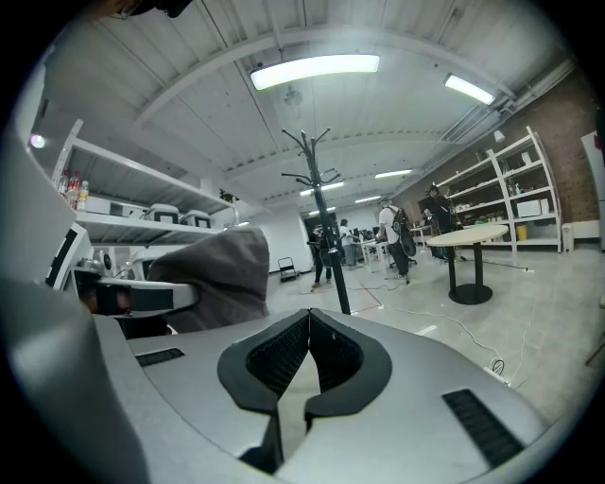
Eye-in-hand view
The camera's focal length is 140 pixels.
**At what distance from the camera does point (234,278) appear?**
Around 0.142 metres

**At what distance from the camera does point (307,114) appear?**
Around 1.652 metres

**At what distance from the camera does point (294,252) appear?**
Around 4.676 metres

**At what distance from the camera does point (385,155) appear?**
Around 2.998 metres

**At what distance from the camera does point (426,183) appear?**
Around 3.598 metres

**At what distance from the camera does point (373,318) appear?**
Around 1.491 metres

